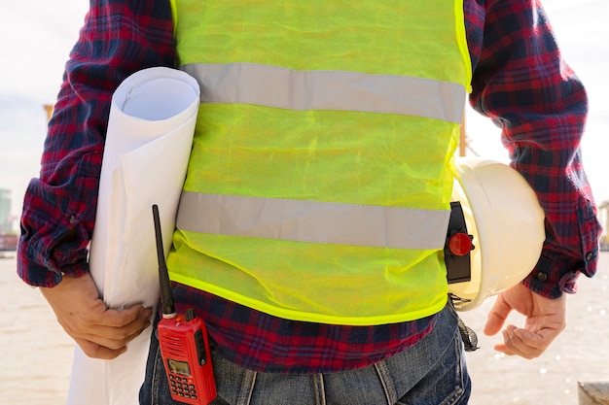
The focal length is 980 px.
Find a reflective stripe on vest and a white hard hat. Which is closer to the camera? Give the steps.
Reflective stripe on vest: at (329, 90), depth ≈ 127.3 cm
White hard hat: at (495, 227), depth ≈ 142.3 cm
Compare the depths: 127.3 < 142.3
Answer: reflective stripe on vest
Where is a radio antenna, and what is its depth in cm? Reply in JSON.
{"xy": [162, 270], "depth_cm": 128.2}
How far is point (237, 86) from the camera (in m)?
1.272
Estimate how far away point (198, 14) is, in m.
1.311
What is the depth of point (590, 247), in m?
1.550
